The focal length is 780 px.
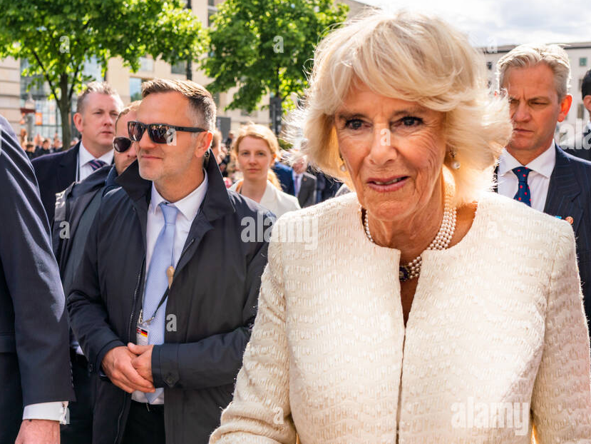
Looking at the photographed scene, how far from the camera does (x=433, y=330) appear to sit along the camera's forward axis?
184cm

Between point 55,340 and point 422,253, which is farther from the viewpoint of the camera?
point 55,340

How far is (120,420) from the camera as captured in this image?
3.52 meters

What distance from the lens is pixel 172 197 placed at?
3.80 m

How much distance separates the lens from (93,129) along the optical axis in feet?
20.2

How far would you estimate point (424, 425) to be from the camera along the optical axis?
5.77 ft

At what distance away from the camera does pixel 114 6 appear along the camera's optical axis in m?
19.2

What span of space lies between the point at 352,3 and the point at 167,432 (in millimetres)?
53552

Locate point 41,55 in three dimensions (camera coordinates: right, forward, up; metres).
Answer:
(-6.38, 19.61, 4.17)

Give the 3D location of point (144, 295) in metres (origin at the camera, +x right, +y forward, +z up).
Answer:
(-0.71, 3.62, -0.35)

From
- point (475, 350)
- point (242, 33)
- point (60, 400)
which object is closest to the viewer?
point (475, 350)

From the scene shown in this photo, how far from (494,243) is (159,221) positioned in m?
2.18

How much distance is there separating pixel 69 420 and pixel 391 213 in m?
3.23

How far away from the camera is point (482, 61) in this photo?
6.58ft

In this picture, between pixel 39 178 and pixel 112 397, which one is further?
pixel 39 178

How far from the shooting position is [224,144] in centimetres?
2763

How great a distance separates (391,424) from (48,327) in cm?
166

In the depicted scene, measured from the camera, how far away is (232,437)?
1933 millimetres

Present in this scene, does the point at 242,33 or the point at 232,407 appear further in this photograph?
the point at 242,33

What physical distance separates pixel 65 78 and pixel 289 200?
13.8m

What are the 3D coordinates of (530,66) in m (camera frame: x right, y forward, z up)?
(1.07, 3.60, 0.71)

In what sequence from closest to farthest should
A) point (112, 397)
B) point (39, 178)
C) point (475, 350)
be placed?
point (475, 350), point (112, 397), point (39, 178)

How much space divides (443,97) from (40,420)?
193cm
